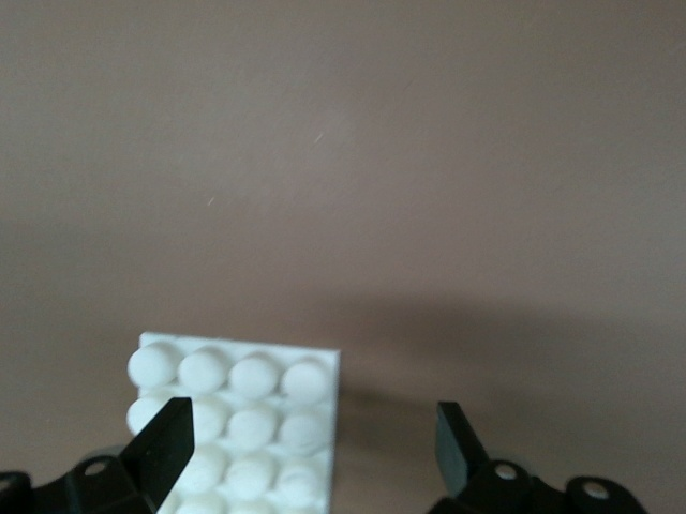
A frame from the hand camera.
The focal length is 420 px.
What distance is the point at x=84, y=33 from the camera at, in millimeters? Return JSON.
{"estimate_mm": 261}
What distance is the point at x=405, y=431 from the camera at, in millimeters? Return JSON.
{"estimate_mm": 259}
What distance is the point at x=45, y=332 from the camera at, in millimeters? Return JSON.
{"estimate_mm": 276}
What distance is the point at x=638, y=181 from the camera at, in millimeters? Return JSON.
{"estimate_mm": 239}
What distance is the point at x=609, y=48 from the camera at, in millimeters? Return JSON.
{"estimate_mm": 235}
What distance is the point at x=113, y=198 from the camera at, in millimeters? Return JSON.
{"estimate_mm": 266}
